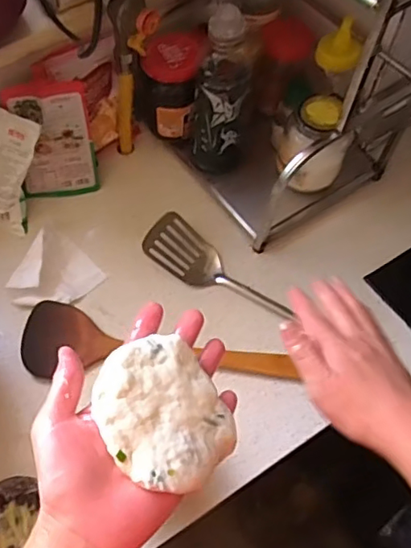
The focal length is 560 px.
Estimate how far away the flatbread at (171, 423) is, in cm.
36.8
